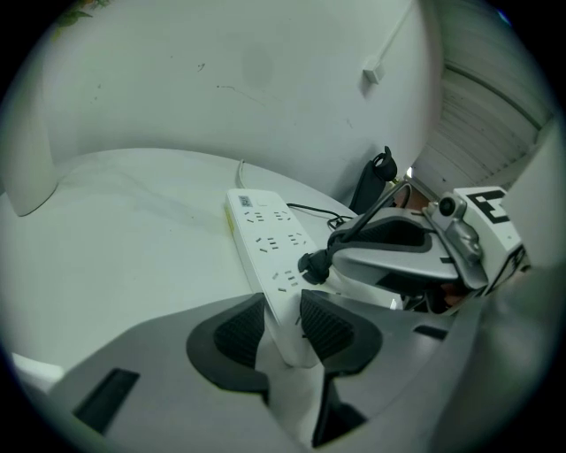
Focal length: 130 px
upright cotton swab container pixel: no upright cotton swab container in this image
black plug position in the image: (313, 264)
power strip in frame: yes
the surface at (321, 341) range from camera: 7.9 cm
